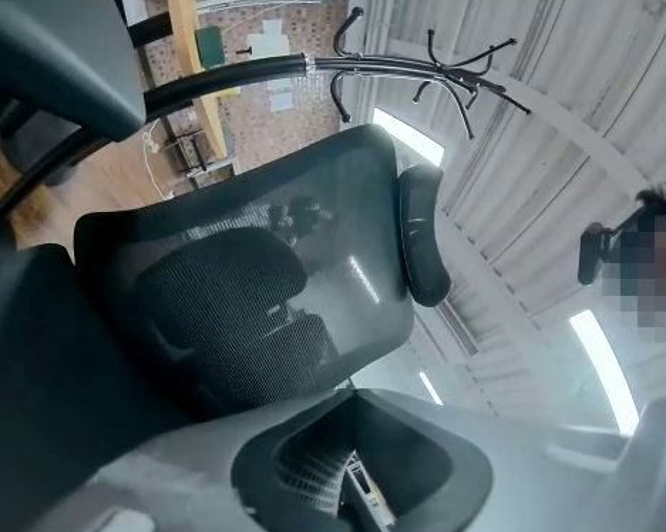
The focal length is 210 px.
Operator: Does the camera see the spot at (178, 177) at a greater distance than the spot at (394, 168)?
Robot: Yes
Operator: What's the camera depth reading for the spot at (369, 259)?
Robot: Roughly 0.41 metres
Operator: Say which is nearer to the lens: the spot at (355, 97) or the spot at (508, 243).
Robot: The spot at (508, 243)
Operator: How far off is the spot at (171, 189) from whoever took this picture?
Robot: Roughly 1.91 metres
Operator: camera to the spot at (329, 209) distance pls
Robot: Roughly 0.34 metres
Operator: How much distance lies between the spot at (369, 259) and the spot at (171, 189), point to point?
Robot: Roughly 2.42 metres
